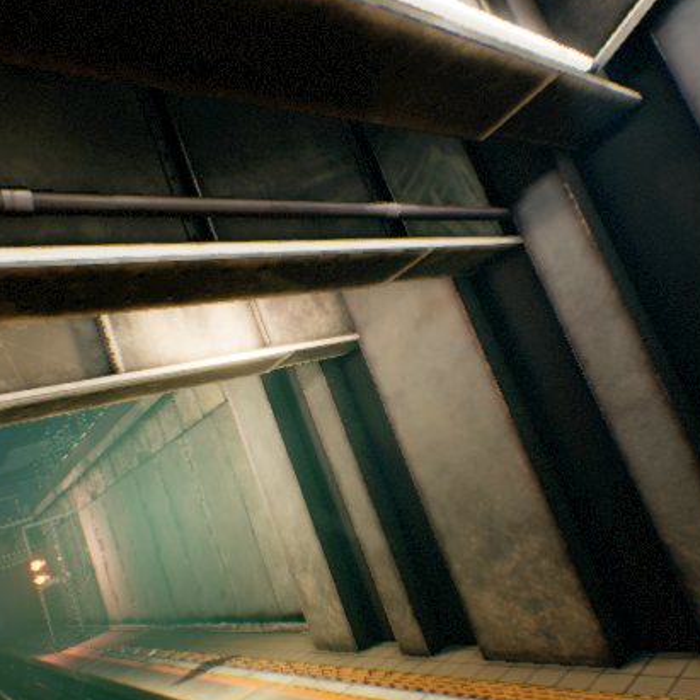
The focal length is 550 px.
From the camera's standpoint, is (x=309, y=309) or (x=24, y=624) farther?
(x=24, y=624)

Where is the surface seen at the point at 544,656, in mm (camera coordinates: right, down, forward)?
(2057, 3282, 5732)

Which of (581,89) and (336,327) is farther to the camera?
(336,327)

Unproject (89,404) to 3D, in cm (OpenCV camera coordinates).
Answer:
(-256, 54, 516)

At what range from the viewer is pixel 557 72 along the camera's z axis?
3.87 meters

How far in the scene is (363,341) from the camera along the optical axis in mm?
7051

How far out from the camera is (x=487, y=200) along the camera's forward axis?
19.5 ft

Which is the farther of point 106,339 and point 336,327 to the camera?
point 336,327

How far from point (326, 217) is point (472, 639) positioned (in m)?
5.79

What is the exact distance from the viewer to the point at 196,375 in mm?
5657

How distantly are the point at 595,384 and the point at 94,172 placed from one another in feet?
14.2

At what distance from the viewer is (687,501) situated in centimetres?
458

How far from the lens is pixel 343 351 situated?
7501mm

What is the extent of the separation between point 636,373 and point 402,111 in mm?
2942

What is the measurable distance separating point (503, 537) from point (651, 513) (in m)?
1.59

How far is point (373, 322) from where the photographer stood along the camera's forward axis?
6881 mm

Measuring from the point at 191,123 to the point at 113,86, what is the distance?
0.53 metres

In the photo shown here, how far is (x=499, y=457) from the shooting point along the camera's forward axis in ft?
19.1

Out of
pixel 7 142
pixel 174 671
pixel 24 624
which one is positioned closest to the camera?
pixel 7 142

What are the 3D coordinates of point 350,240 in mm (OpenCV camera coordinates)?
(-14, -839, 4364)

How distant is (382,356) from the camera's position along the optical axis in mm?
6852

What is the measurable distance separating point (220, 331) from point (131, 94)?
2.82 meters

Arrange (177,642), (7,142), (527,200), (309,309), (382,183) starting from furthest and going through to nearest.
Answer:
(177,642) → (309,309) → (527,200) → (382,183) → (7,142)
